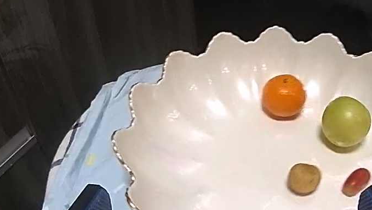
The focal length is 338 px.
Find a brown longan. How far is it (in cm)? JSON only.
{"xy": [305, 178], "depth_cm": 27.0}
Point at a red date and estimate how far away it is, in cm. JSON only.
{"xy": [355, 181], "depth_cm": 27.3}
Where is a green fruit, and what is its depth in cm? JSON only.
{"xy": [346, 122], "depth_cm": 29.3}
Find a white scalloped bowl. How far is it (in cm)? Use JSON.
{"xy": [195, 161], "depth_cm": 30.8}
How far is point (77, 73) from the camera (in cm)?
50.0
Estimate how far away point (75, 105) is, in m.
0.511
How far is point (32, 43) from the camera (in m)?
0.407
